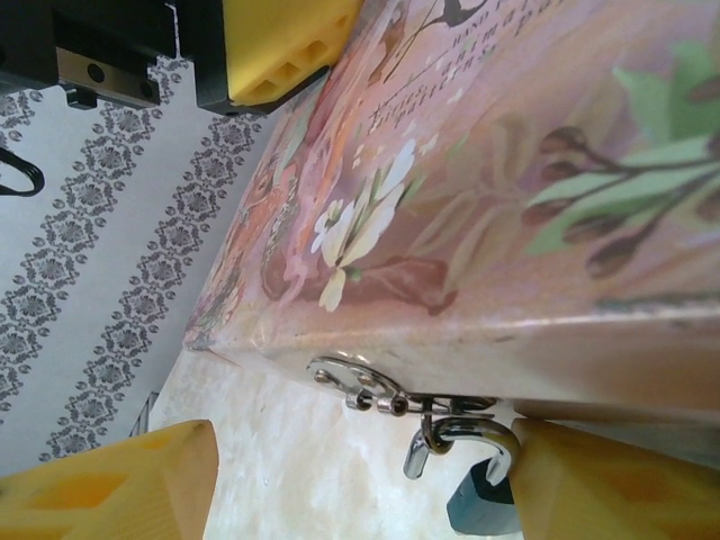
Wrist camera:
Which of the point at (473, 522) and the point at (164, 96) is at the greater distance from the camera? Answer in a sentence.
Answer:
The point at (164, 96), it's more distant.
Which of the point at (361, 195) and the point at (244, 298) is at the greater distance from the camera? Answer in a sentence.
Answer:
The point at (244, 298), it's more distant.
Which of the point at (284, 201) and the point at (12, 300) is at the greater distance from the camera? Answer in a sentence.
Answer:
The point at (12, 300), it's more distant.
